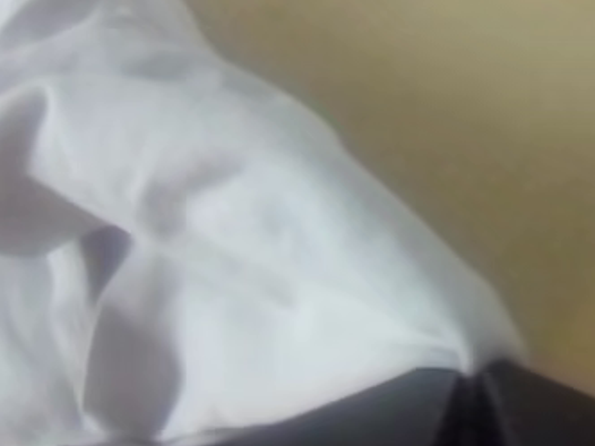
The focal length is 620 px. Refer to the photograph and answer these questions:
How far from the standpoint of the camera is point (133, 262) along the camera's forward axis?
182mm

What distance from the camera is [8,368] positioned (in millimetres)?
187

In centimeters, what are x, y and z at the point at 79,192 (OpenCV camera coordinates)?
(-7.0, -0.9, 18.7)

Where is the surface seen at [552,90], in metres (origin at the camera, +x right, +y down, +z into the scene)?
(0.084, -0.045, 0.189)

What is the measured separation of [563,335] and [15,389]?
175 mm

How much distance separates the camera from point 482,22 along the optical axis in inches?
7.93

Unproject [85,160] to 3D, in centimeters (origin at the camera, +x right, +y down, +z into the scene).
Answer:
(-6.7, -1.9, 18.4)

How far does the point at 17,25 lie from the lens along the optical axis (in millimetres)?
216

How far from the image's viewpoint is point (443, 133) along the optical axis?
191 millimetres

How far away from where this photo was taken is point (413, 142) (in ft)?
0.63

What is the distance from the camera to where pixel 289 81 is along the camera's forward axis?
0.677ft

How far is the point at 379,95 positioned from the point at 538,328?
0.09m

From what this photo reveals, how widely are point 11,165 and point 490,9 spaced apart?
17.6cm

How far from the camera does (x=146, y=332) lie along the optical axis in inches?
7.05

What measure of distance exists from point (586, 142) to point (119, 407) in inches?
6.67

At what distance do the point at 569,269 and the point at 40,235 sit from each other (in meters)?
0.17

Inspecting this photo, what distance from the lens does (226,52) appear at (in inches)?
8.47

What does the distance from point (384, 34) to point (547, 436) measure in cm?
17.3
